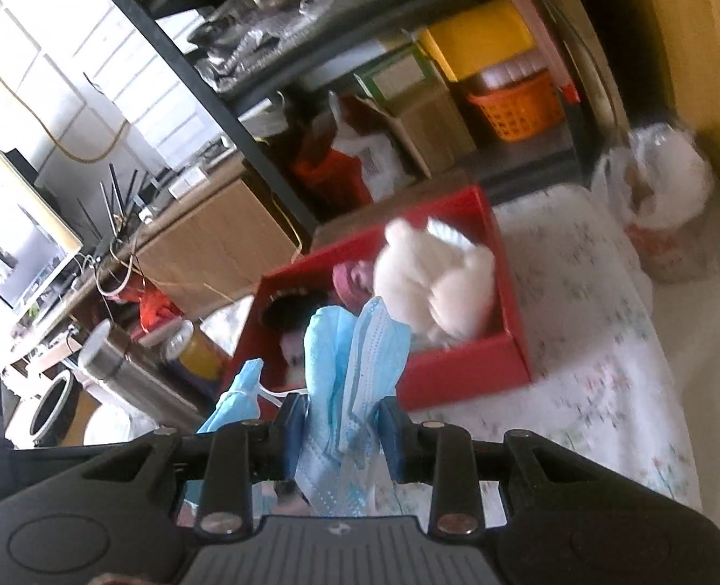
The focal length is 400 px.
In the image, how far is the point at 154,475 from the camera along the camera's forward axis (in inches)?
2.49

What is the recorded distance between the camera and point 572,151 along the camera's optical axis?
0.65 meters

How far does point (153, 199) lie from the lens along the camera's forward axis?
2.912ft

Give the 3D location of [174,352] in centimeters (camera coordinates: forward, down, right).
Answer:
(39.3, 6.2, -19.8)

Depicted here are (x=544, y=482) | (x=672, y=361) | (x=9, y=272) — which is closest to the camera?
(x=544, y=482)

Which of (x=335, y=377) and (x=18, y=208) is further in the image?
(x=18, y=208)

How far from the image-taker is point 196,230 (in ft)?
2.74

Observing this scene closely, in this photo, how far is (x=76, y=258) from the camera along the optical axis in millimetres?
1152

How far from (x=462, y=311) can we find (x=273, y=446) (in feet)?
0.71

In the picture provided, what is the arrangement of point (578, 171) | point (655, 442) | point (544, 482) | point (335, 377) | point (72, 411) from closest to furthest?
point (544, 482) → point (335, 377) → point (655, 442) → point (578, 171) → point (72, 411)

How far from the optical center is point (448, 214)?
1.301 ft

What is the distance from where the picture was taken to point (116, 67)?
0.83 metres

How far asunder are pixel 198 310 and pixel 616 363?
97.8cm

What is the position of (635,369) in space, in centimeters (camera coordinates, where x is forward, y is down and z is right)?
(24.3, 5.4, 20.5)

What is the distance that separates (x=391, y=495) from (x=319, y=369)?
0.21 m

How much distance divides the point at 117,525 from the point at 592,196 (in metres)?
0.48

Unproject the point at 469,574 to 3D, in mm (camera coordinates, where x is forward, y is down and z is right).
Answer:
(44, 38, 16)

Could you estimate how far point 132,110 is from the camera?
935mm

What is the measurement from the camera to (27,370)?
1413 mm

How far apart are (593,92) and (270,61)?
0.55 meters

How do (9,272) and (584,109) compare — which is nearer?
(584,109)

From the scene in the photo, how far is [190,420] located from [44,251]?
4.416ft
